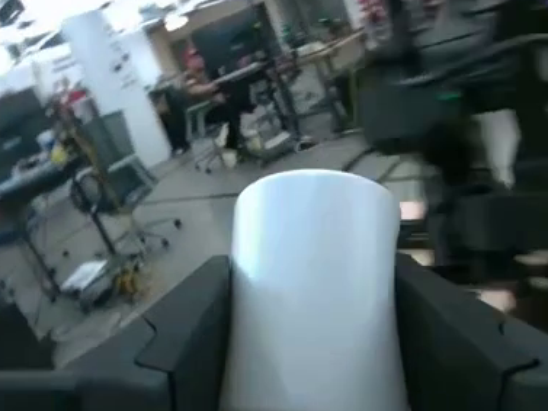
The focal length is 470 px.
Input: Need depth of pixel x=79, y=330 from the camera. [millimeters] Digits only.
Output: 2220
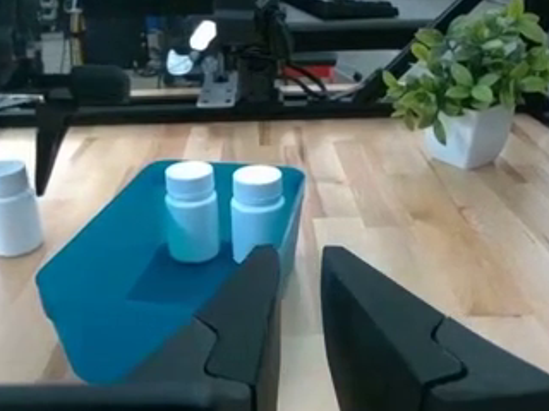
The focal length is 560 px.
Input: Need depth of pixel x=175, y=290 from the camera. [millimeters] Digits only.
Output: 411
